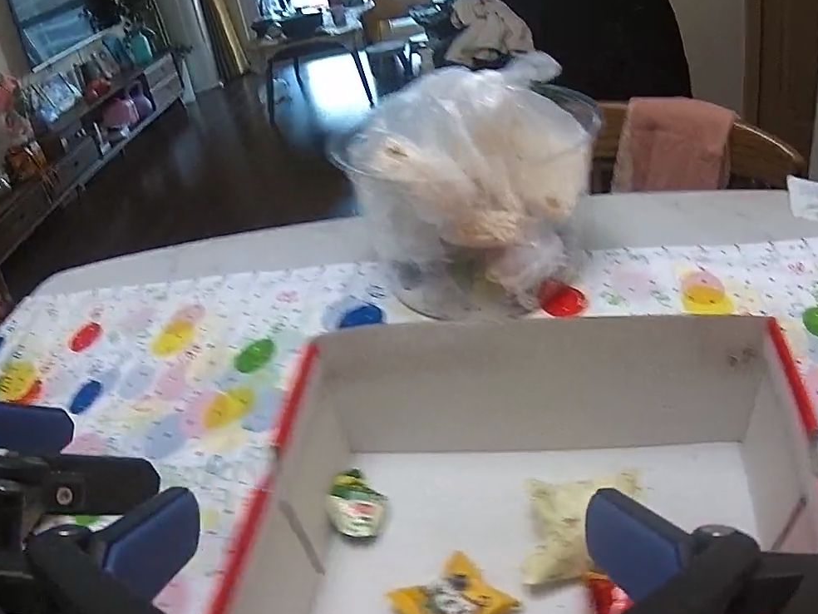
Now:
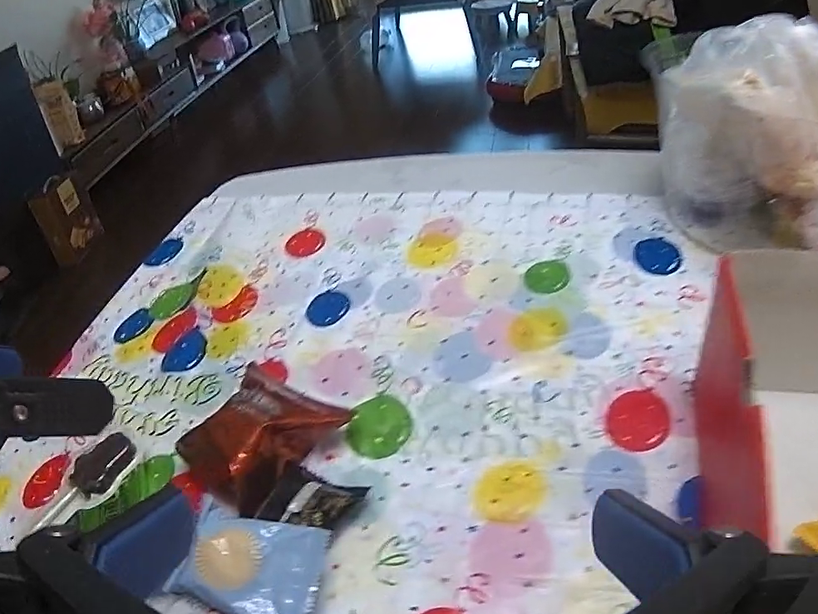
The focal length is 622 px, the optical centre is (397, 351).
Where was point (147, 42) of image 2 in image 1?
[52, 114]
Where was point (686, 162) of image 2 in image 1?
[382, 228]
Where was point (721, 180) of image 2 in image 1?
[413, 242]
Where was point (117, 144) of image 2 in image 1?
[24, 219]
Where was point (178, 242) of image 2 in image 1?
[0, 340]
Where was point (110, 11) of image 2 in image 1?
[14, 85]
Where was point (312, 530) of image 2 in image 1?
hidden
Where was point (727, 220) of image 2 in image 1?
[426, 280]
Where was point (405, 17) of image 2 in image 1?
[305, 67]
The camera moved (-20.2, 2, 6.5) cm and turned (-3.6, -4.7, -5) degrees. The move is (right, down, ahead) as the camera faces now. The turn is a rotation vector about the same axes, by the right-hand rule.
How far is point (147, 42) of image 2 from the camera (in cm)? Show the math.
Match in image 1: (52, 114)
Lens distortion: too large to triangulate
Estimated depth ≈ 303.0 cm
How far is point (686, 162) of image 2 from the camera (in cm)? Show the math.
Match in image 1: (382, 228)
Lens distortion: too large to triangulate
Estimated depth ≈ 47.6 cm
